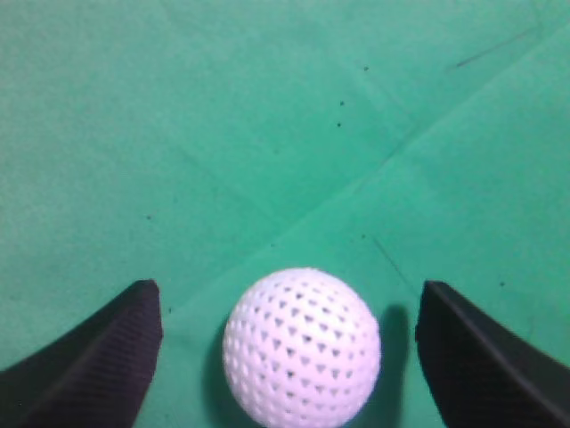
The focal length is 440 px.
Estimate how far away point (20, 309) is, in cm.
12.6
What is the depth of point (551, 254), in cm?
15.0
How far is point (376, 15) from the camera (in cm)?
13.2
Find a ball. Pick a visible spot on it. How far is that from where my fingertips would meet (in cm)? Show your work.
Where the fingertips would meet: at (293, 314), depth: about 12.0 cm
Ball: at (301, 334), depth: about 9.5 cm
Forward = object depth - fingertip depth = 9.5 - 12.0 = -2.5 cm
Right of the fingertips: about 0.1 cm
Down from the fingertips: about -0.2 cm
Straight-line distance = sqrt(forward^2 + right^2 + down^2) = sqrt((-2.5)^2 + 0.1^2 + (-0.2)^2) = 2.5 cm
